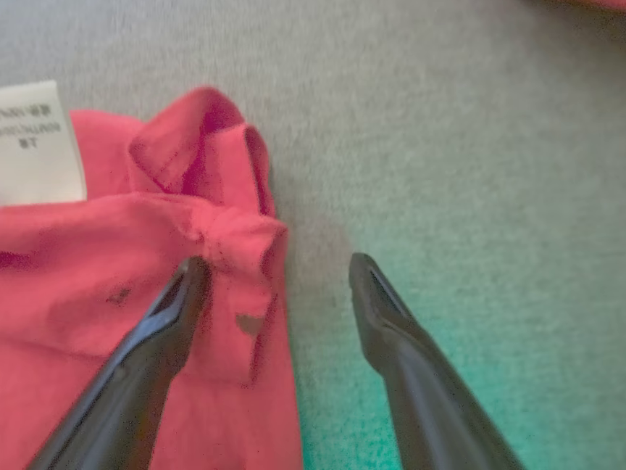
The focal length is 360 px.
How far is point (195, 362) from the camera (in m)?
0.10
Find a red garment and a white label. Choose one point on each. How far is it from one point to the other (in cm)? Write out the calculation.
Red garment: at (18, 287), depth ≈ 10.4 cm
White label: at (24, 122), depth ≈ 9.8 cm
Difference across the image ≈ 4.7 cm
Depth difference = 10.4 − 9.8 = 0.6 cm
Distance = √(difference across the image² + depth difference²) = √(4.7² + 0.6²) = 4.7 cm
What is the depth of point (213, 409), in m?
0.10
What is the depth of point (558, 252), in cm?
10.2
